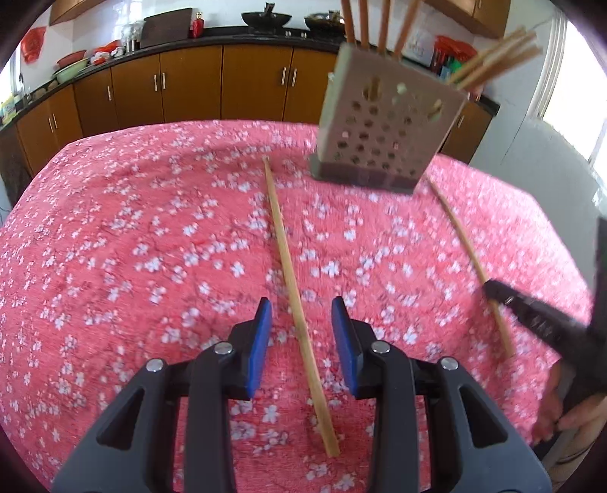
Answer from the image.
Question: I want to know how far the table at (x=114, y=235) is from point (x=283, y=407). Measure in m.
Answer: 0.182 m

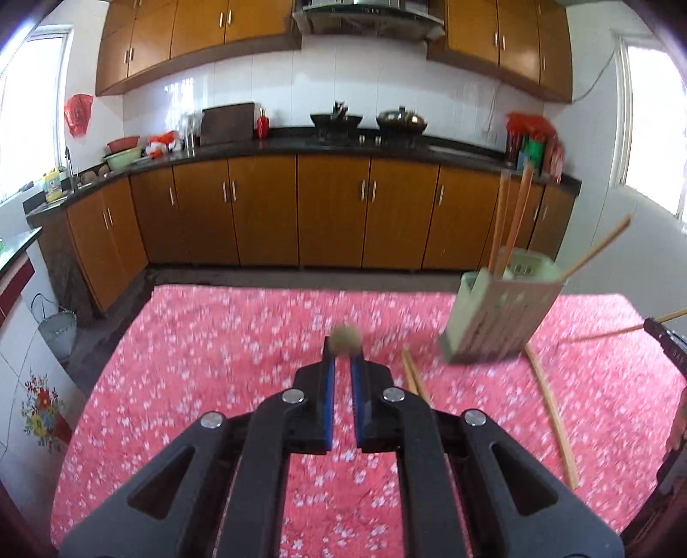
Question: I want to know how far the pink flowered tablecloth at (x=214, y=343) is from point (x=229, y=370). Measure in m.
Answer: 0.053 m

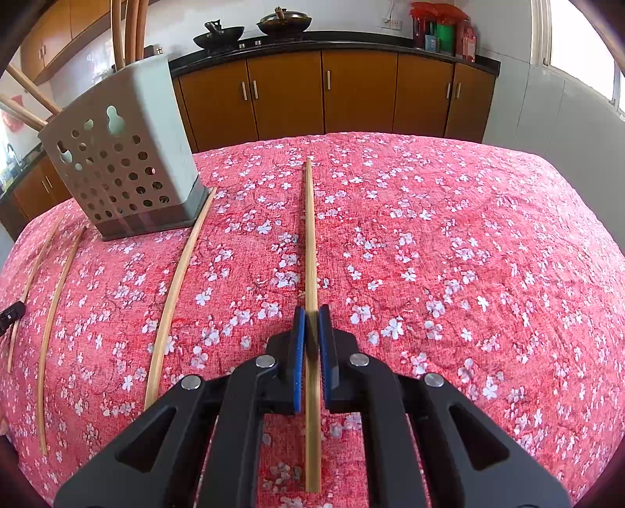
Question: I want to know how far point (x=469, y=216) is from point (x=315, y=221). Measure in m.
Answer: 0.138 m

